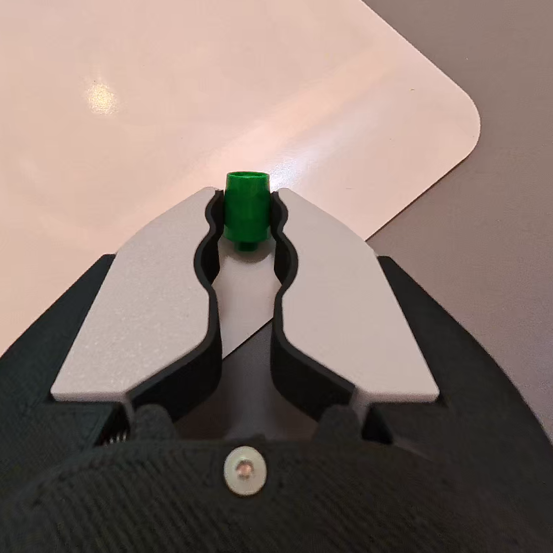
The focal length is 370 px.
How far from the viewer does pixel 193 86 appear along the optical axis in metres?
0.150

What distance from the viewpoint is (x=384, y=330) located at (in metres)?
0.080

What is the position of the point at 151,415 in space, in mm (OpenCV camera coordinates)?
(-21, 22, 63)

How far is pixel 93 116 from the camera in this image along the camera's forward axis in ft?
0.483

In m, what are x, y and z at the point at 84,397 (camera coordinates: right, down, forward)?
(-0.033, 0.020, 0.065)

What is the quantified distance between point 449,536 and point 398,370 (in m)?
0.025

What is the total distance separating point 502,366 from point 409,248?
0.166ft

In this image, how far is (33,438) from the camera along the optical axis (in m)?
0.059

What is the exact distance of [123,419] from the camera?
6.6 cm

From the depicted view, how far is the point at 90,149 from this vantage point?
0.146 m

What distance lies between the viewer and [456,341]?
79 millimetres

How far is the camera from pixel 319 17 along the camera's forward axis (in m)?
0.155

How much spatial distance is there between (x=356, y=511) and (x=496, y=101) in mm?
168

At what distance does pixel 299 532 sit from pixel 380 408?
0.081 feet

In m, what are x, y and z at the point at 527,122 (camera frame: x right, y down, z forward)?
(0.104, -0.066, 0.154)

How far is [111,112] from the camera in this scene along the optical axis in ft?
0.484
